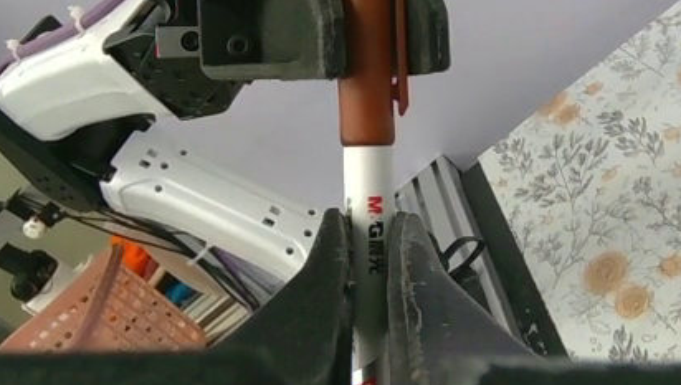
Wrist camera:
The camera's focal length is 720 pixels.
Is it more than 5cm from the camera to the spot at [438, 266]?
yes
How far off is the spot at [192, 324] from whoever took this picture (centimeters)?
roughly 95.6cm
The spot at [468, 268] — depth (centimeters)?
roughly 66.6cm
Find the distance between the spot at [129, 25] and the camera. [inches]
roughly 14.5in
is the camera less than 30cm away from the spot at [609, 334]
no
